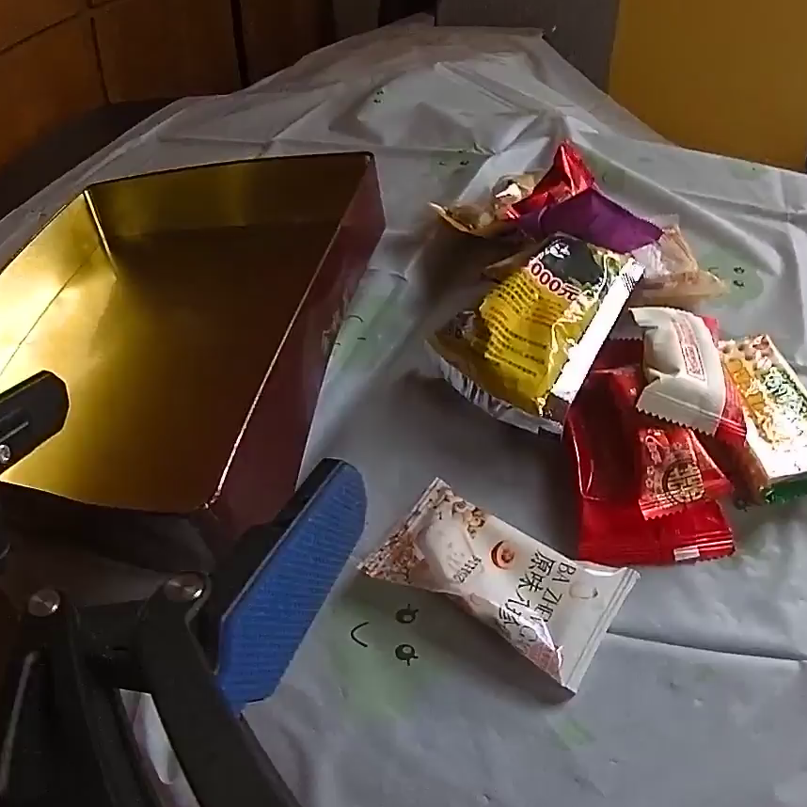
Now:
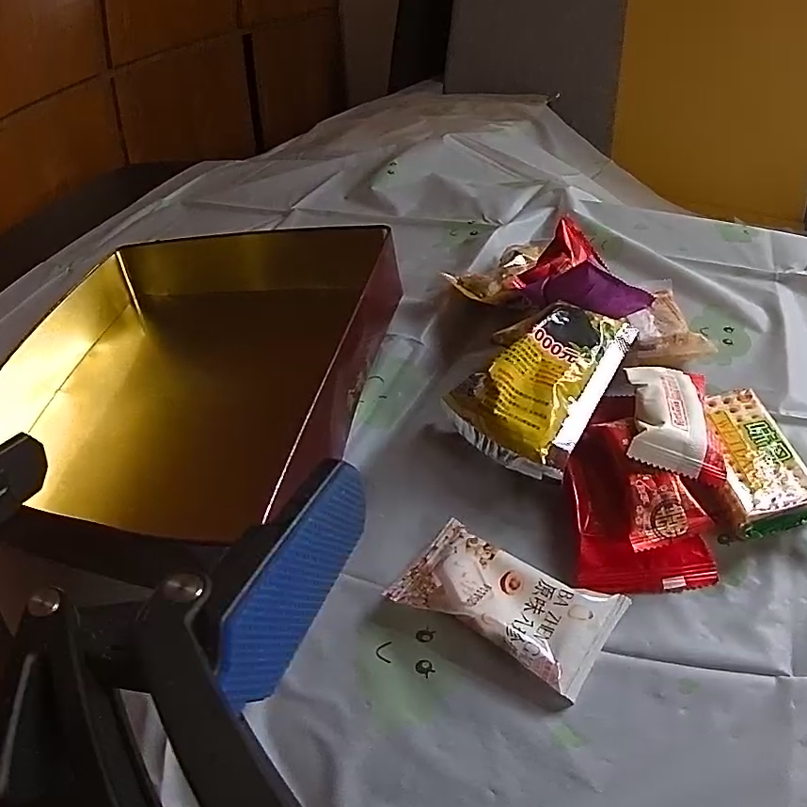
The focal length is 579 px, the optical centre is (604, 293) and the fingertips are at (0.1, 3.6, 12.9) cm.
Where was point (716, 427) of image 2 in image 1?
[732, 376]
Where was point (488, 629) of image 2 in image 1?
[478, 610]
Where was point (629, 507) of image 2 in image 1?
[638, 467]
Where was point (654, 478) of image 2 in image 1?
[666, 434]
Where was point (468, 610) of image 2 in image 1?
[455, 588]
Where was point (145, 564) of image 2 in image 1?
[113, 537]
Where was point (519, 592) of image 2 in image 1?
[513, 565]
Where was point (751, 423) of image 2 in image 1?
[768, 373]
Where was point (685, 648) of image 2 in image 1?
[699, 629]
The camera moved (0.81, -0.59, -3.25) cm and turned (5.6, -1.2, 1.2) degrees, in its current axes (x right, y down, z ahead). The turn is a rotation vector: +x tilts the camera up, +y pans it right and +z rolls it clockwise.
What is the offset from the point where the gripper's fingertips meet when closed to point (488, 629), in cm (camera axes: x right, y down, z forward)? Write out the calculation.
Match in image 1: (478, 610)
Lens distortion: too large to triangulate
Estimated depth ~ 19.3 cm
Right of the camera ~ -4.5 cm
Down from the camera ~ 12.9 cm
From the fingertips = (right, down, depth) - fingertips = (-4.5, 12.9, 19.3) - (0.1, 3.6, 12.9) = (-4.6, 9.3, 6.4) cm
Between the fingers? no
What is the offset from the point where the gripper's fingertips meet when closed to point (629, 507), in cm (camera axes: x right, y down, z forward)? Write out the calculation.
Match in image 1: (638, 467)
Lens distortion: small
Without the rotation = (638, 467) rotated by (-5.6, 1.2, -1.2) degrees = (656, 530)
Shift in x = 656 - 629 = 27 px
Pixels from centre = 656 - 604 = 52 px
Depth = (focal length * move right - pixels from centre * move ahead) / shift = (579 * 0.81 - 52 * (-3.25)) / 27 = (468.99 - (-169)) / 27 = 637.99 / 27 = 23.6 cm
Right of the camera ~ 1.1 cm
Down from the camera ~ 9.1 cm
From the fingertips = (right, down, depth) - fingertips = (1.1, 9.1, 23.6) - (0.1, 3.6, 12.9) = (1.0, 5.5, 10.7) cm
Between the fingers? no
